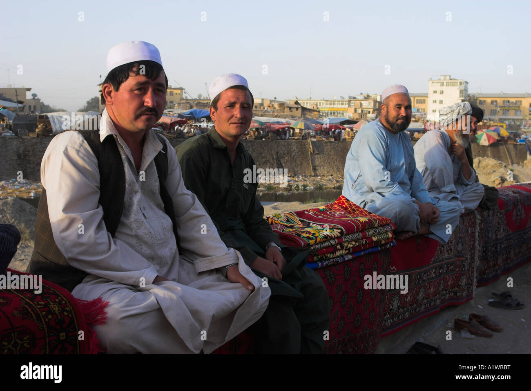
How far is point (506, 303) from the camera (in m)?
4.68
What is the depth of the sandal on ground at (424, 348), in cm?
354.5
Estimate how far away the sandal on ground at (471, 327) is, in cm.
403.5
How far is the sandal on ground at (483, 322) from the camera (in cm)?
415.6
